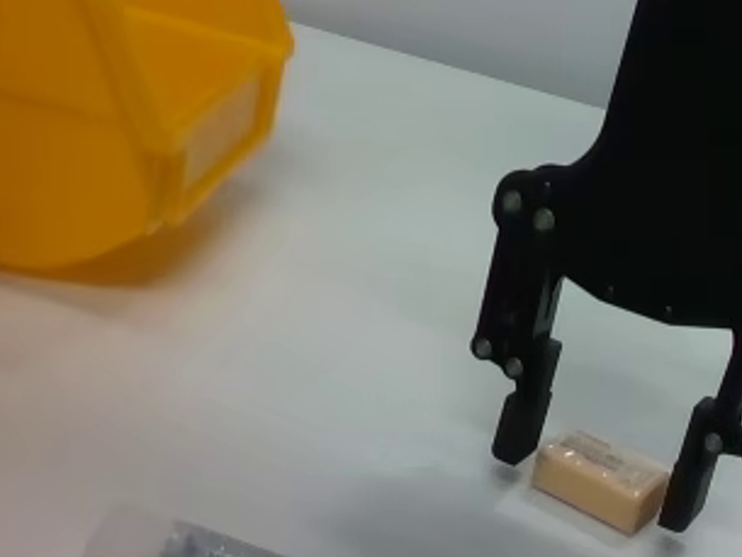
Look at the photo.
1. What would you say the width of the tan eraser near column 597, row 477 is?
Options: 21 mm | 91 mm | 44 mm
21 mm
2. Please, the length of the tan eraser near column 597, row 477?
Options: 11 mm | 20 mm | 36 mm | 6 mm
36 mm
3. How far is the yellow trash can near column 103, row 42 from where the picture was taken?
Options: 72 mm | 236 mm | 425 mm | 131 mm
425 mm
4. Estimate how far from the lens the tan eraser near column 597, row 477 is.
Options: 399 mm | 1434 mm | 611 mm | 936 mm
399 mm
